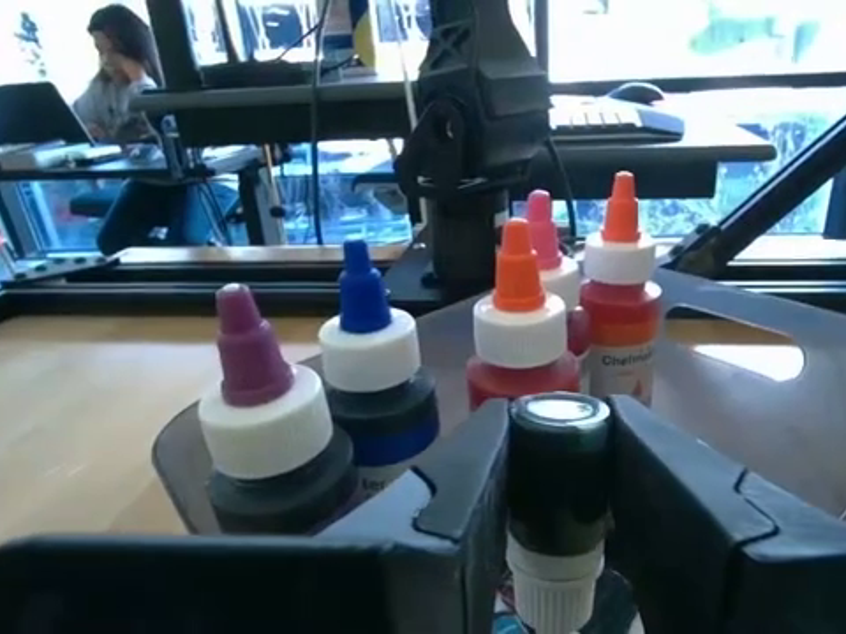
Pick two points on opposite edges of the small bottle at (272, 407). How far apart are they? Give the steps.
True size ~ 2.6 cm
Edge pixels: (200, 417), (324, 401)
Size in the image = sqrt((324 - 200)**2 + (417 - 401)**2) = 125 px
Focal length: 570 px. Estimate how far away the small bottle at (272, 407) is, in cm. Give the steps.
Distance from the camera = focal length * true size / size in the image = 570 * 2.6 / 125 = 11.9 cm
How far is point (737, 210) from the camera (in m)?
0.369
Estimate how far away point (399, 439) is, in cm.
14.7
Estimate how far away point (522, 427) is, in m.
0.091
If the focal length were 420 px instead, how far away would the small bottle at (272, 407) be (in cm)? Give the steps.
Distance from the camera = focal length * true size / size in the image = 420 * 2.6 / 125 = 8.7 cm
